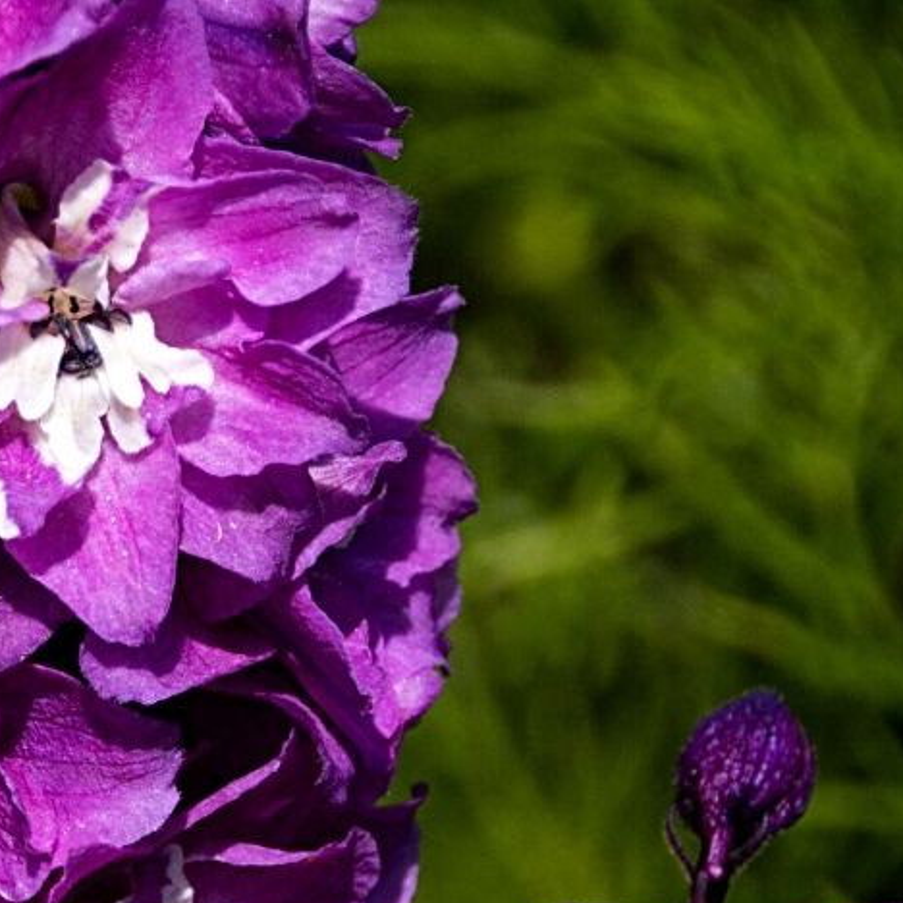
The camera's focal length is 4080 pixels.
Distance of the point at (109, 709) from the lens? Measure in inches. Number only.
14.1
distance camera the white flower center at (76, 328)
Measure in inches. Number only.
13.9
Measure how far the purple flower at (105, 352) and the point at (257, 257) are from each other. Measure in inches. Number only.
0.6
Give the 3D distance separating the white flower center at (76, 328) and the point at (257, 328). Measure in inches. Number only.
0.7
What depth does the camera see the purple flower at (105, 352) at? Measure in inches. Number only.
13.9
30 inches — is the point at (257, 257) closer than that to the camera? Return a boolean.
true
Please report the distance between the lens and the point at (421, 319). Measure in inches. Number only.
14.7
